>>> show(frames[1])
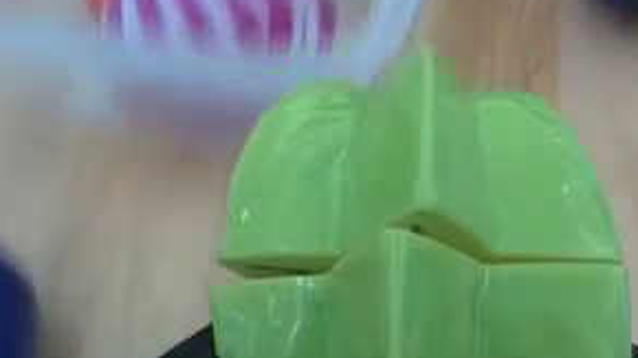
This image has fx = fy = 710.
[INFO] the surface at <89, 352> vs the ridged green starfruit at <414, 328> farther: surface at <89, 352>
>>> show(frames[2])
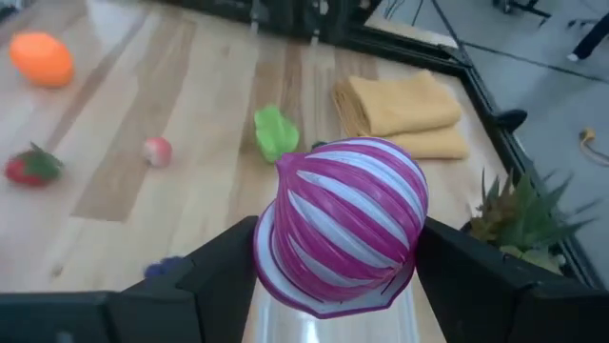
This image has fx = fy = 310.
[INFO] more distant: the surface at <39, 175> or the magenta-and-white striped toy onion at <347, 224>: surface at <39, 175>
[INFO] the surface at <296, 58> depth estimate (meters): 0.518
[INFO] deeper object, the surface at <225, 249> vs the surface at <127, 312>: surface at <225, 249>
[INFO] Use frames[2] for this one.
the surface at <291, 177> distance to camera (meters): 0.087
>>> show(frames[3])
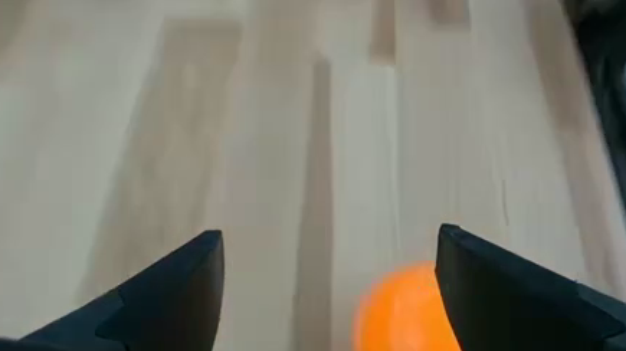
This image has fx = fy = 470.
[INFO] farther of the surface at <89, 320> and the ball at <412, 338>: ball at <412, 338>
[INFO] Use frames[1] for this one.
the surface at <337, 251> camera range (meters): 0.080
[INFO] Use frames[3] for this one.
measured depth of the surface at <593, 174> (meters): 0.225
